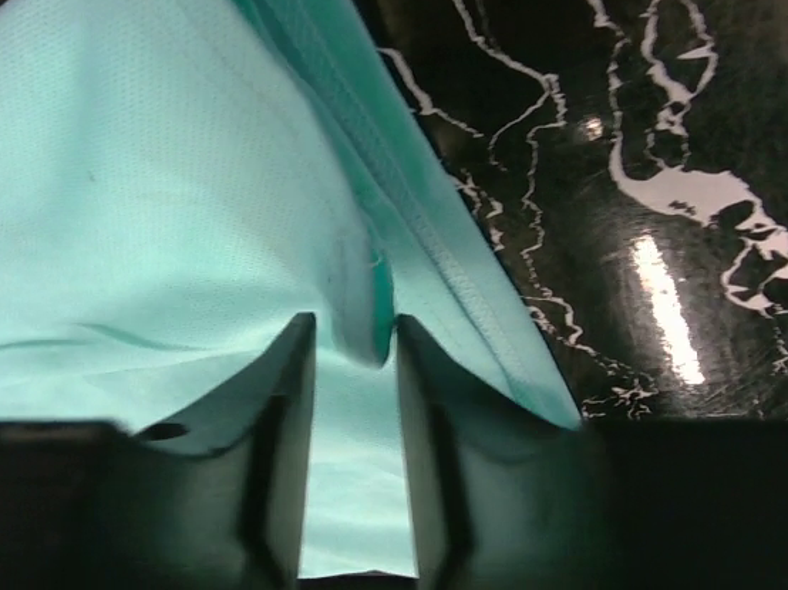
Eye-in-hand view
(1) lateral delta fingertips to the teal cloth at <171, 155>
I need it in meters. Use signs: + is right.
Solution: -0.045
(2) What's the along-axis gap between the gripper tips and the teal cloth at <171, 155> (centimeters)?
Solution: 2.7
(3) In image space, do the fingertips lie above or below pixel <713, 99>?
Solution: below
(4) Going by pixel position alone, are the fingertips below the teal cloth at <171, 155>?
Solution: yes
